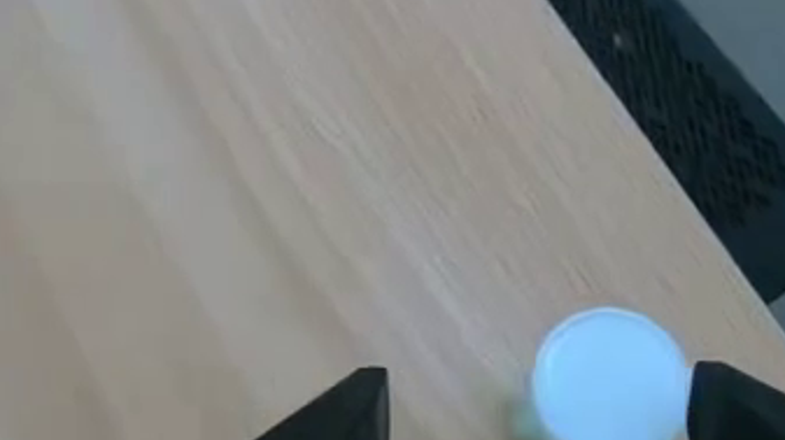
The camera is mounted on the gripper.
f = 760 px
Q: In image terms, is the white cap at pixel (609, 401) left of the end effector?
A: no
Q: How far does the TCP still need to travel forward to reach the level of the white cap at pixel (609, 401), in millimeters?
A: roughly 11 mm
